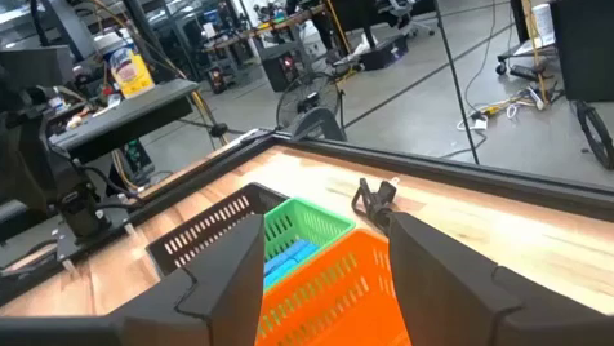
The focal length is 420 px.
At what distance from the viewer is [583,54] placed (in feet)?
7.06

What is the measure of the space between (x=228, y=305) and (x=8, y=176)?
369 millimetres

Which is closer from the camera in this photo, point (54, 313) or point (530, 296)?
point (530, 296)

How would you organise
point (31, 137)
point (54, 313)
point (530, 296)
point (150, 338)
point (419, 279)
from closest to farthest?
point (150, 338)
point (530, 296)
point (419, 279)
point (31, 137)
point (54, 313)

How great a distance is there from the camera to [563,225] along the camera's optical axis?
0.35 meters

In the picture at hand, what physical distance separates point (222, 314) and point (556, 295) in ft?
0.17

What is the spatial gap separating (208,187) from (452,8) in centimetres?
604.2

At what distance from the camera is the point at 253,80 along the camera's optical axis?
5882 millimetres

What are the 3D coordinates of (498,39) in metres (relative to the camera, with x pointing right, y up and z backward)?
(1.778, 1.243, -3.895)

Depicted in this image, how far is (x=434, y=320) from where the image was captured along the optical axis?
83mm

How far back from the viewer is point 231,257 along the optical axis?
0.254 ft

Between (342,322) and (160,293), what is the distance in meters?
0.29

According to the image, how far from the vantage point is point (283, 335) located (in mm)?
318

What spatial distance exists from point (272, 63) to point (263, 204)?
513.5 centimetres

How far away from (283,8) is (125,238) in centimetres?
473.9

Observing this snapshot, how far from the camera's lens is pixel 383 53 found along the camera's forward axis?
4.75 m

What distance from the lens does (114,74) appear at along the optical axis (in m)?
1.31

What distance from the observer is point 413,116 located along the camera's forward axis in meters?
3.08

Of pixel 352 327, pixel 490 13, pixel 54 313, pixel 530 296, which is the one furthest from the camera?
pixel 490 13

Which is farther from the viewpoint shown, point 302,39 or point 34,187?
point 302,39

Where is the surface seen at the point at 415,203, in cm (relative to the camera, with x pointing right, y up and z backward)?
(11.8, -3.3, -46.0)

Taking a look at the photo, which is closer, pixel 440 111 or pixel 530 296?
pixel 530 296

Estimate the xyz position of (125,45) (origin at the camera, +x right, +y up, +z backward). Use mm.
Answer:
(-590, 413, -1318)
